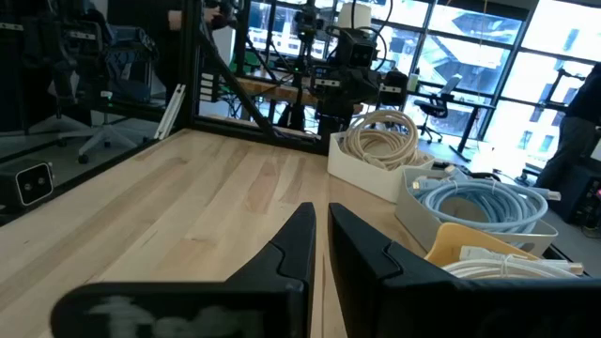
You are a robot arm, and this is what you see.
[request] How far is pixel x=439, y=14 from where the picture was taken?
A. 41.3 cm B. 376.1 cm C. 86.3 cm D. 180.1 cm
[reply] B
[request] pixel x=490, y=141 or pixel x=168, y=251 nearer to camera
A. pixel x=168, y=251 B. pixel x=490, y=141
[reply] A
[request] Is pixel x=442, y=47 nearer to the camera than pixel x=246, y=280, or the other way round?
A. pixel x=442, y=47 B. pixel x=246, y=280
[reply] B
[request] Please verify whether the lens is less than 2 cm from pixel x=498, y=312.
A. No B. Yes
[reply] A
[request] What's the distance to pixel x=43, y=268 from the camera position?
A. 16.2 cm B. 29.7 cm C. 54.2 cm D. 8.9 cm
[reply] B
[request] Distance from pixel x=246, y=280 to pixel x=439, y=14?
A. 763.8 cm B. 268.3 cm C. 452.7 cm D. 159.0 cm
[reply] C
